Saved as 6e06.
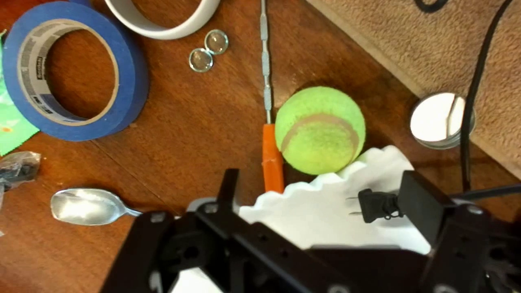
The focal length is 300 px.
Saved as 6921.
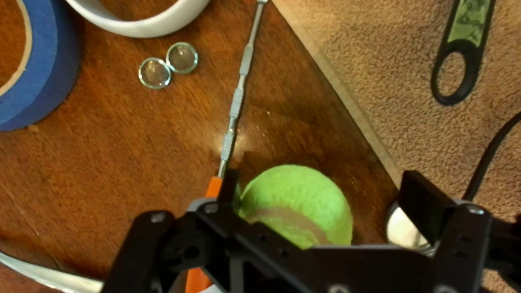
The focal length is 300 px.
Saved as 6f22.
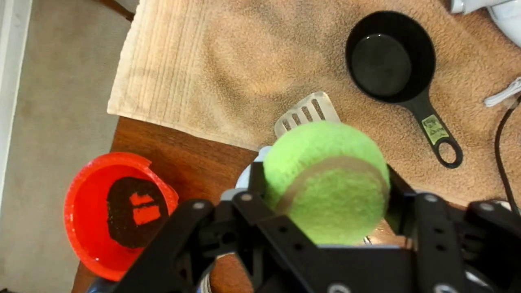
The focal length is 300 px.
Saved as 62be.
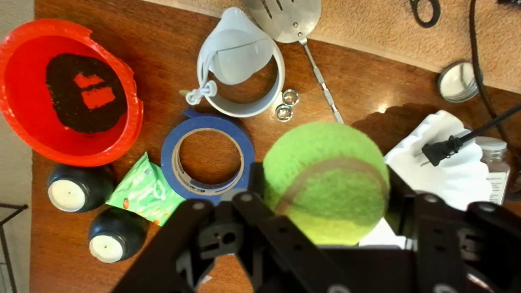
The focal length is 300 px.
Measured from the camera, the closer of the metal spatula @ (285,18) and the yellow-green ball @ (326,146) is the yellow-green ball.
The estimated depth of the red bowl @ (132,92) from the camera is 29.7 cm.
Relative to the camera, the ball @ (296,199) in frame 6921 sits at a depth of 14.5 cm.
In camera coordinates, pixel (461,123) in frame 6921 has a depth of 18.0 cm.
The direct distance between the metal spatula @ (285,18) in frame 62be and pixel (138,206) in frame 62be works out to 27.7 cm.
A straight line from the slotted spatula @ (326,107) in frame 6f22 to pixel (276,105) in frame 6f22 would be 6.2 cm long.
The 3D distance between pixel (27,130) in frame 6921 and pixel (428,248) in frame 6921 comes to 26.7 cm.
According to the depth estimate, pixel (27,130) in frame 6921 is 19.4 cm from the camera.
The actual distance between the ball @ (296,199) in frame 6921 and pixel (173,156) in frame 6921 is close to 9.1 cm.
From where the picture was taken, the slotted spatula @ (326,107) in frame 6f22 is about 31.4 cm away.
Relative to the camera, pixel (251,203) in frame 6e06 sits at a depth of 27.3 cm.
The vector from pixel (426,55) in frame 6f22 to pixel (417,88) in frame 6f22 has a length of 3.2 cm.
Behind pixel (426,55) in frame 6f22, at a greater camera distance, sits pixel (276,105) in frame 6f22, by 5.6 cm.
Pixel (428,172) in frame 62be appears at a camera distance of 34.8 cm.
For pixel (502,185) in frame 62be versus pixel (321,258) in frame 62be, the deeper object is pixel (502,185) in frame 62be.
